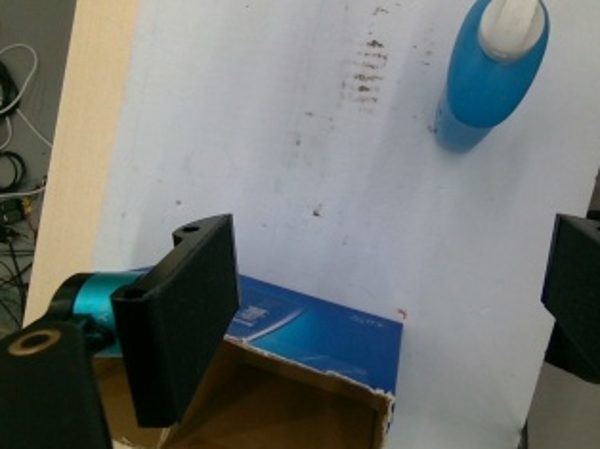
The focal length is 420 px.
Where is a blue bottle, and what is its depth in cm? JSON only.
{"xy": [499, 46], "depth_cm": 22.3}
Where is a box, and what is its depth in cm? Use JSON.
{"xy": [295, 398], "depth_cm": 41.2}
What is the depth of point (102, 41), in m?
0.471
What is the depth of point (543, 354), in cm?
41.3
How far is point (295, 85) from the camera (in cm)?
42.9
